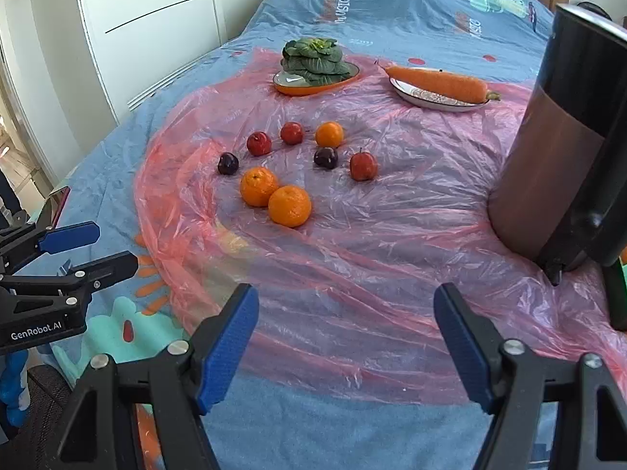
In the picture, would the kettle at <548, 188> be moved right or left to get to the orange at <288, 204>? -> left
Is the orange at <288, 204> wider than 10 centimetres across? Yes or no? -> no
